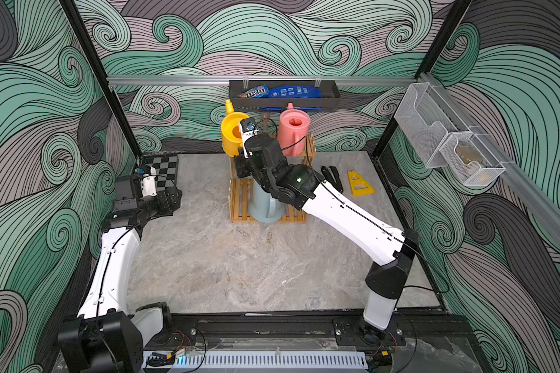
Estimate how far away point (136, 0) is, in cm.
78.8
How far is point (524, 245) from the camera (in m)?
0.615
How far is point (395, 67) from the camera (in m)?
0.949
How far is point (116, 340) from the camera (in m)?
0.385
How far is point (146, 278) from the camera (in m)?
0.859
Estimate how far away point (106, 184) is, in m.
1.007
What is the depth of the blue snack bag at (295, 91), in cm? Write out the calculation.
Actual span ≈ 20.1 cm
Opposite edges: (269, 91), (321, 91)
Apparent span = 321 − 269 = 52 px
Focal length ≈ 250 px
Distance = focal length × actual span / apparent span = 250 × 20.1 / 52 = 96.6 cm
